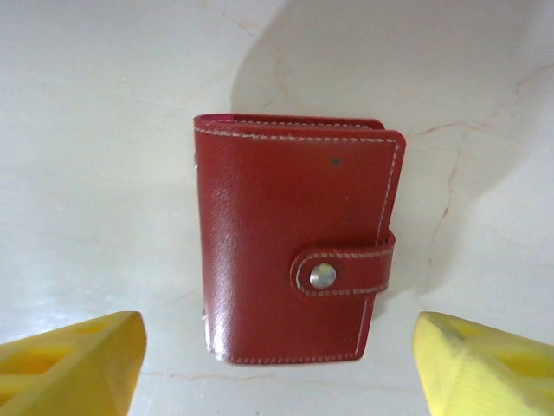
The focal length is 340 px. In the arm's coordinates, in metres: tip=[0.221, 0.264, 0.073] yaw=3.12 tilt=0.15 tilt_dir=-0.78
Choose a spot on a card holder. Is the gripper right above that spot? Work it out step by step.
Card holder: pixel (297, 191)
Where the gripper would land: (289, 269)
Error right in the picture ~ 0.002 m
Error up in the picture ~ 0.029 m
Picture right, in the arm's axes = (cos(yaw), sin(yaw)) = (cos(3.12), sin(3.12)) = (-1.000, 0.022)
Picture up, in the arm's axes = (-sin(yaw), cos(yaw)) = (-0.022, -1.000)
Move = error right * picture right + error up * picture up = 0.002 * (-1.000, 0.022) + 0.029 * (-0.022, -1.000) = (-0.003, -0.029) m
Goal = tip + move = (0.221, 0.264) + (-0.003, -0.029) = (0.218, 0.235) m
Distance to move = sqrt((-0.003)**2 + (-0.029)**2) = 0.029 m
Lined up (within 0.02 m)? 0.029 >= 0.02, so no
